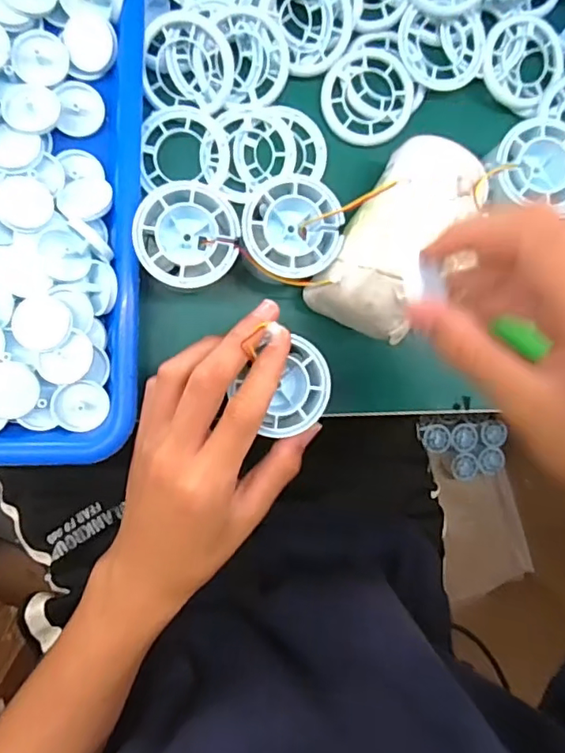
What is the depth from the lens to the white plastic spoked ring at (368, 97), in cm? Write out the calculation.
Opposite edges: (368, 47), (368, 147)
Actual size across the line of sight: about 6.3 cm
Apparent size = 147 - 47 = 100 px
Focal length: about 540 px
Depth = focal length * actual size / apparent size = 540 * 6.3 / 100 = 34.0 cm
